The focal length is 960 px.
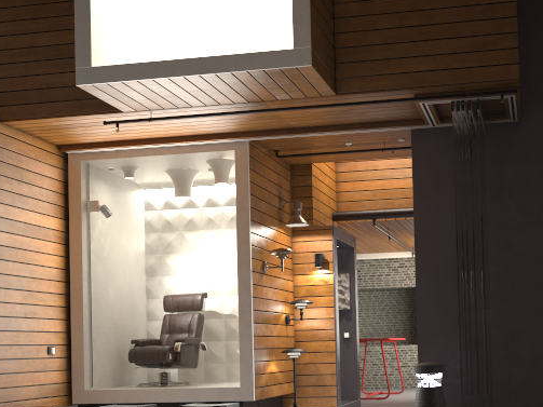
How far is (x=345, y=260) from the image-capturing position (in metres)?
12.7

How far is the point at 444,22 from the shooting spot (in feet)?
27.5

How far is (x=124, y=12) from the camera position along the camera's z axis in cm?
894

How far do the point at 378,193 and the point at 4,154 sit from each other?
17.0 feet

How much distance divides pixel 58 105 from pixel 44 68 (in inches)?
15.1

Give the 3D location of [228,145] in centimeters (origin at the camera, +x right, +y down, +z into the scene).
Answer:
(-44, -60, 1013)

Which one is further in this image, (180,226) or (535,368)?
(180,226)

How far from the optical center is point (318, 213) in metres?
11.9

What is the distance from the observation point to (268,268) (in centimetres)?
1031

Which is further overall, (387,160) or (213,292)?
(387,160)

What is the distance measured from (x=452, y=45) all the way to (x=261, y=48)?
2121 millimetres

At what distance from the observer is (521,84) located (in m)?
9.52

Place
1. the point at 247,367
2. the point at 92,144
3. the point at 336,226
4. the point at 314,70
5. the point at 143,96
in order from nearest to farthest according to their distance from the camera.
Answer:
1. the point at 314,70
2. the point at 143,96
3. the point at 247,367
4. the point at 92,144
5. the point at 336,226

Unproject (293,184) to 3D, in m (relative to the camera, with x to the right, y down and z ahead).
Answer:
(0.26, -0.23, 11.69)

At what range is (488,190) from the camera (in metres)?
9.47

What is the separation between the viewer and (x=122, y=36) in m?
8.85

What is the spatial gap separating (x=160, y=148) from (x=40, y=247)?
1.61 metres

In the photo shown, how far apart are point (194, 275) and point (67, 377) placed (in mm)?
2223

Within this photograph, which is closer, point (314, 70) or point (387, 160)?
point (314, 70)

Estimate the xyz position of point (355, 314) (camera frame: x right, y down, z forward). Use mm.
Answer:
(1109, 1464, 12546)

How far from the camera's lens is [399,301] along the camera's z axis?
782 inches

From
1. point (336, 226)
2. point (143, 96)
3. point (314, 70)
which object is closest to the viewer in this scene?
point (314, 70)

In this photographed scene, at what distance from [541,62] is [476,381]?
3262 mm
